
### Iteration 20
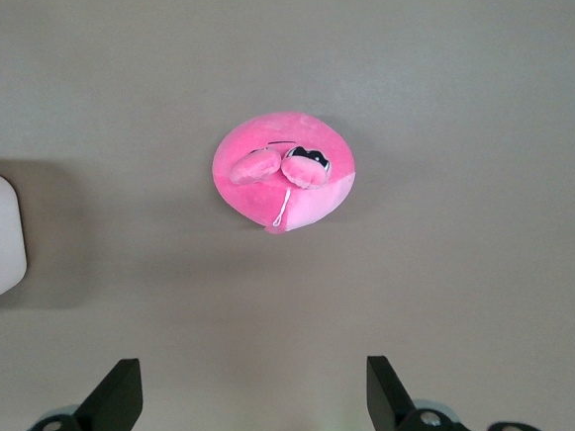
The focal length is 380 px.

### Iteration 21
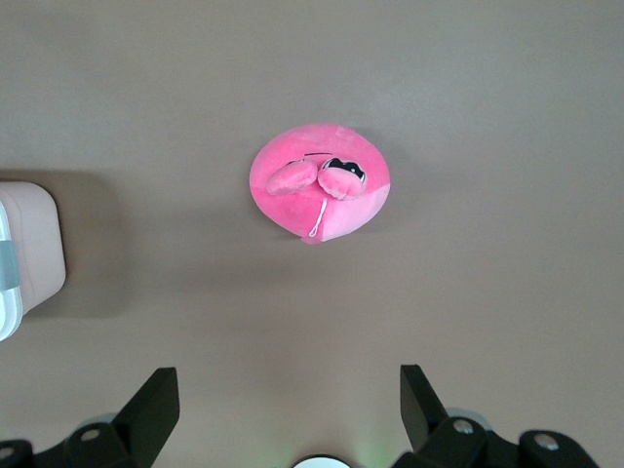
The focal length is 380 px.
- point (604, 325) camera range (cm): 62.8
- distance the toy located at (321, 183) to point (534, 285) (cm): 42.9

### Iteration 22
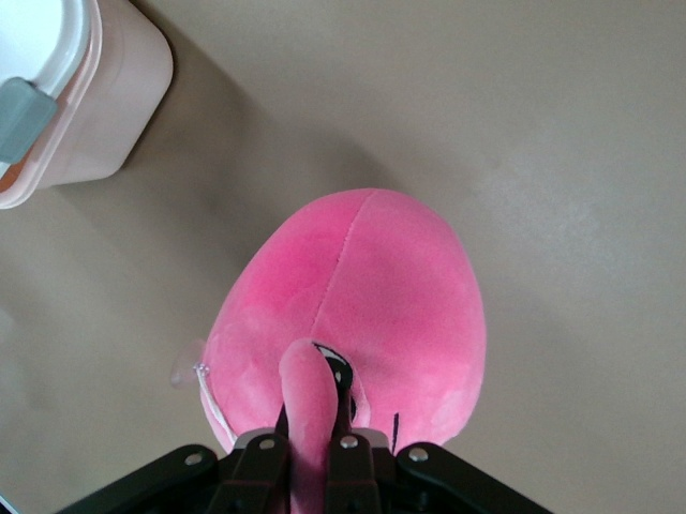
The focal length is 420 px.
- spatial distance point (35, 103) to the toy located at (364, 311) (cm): 31.3
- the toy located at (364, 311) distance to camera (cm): 18.7
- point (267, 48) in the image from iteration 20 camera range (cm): 56.4

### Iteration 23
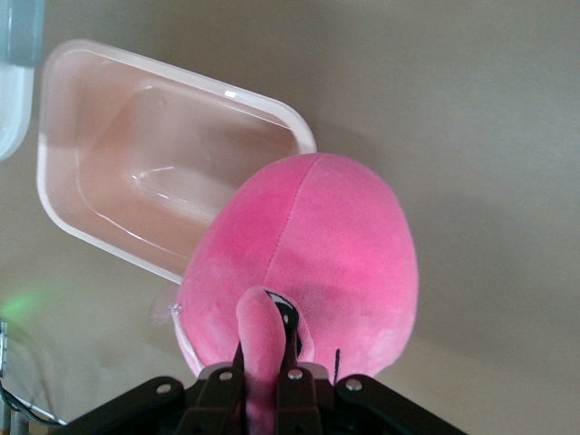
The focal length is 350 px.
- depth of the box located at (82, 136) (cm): 45.9
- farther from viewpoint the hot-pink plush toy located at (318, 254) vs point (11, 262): point (11, 262)

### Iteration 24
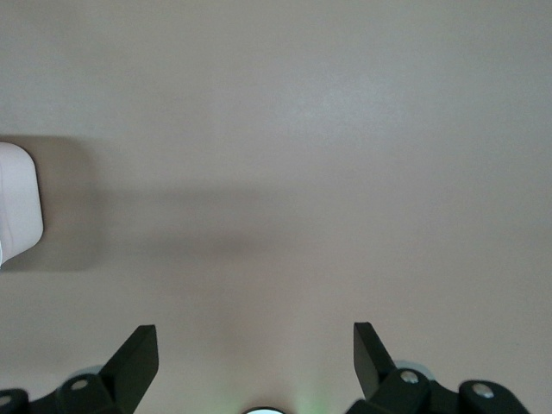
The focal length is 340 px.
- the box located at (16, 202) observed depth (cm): 54.0
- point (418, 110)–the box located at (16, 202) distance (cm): 69.1
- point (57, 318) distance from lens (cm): 67.4
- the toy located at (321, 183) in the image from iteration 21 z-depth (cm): 42.5
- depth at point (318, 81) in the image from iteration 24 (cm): 57.1
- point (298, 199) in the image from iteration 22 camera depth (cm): 45.8
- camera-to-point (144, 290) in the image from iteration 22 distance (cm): 54.0
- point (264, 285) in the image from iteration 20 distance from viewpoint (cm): 63.9
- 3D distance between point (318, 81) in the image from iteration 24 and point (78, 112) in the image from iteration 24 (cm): 42.6
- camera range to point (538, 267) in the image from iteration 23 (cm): 45.0
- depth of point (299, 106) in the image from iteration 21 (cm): 57.4
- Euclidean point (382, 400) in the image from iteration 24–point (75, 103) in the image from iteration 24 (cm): 66.8
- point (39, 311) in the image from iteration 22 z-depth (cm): 59.7
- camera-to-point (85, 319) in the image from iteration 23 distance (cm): 69.1
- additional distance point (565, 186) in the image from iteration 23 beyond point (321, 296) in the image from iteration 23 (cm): 24.2
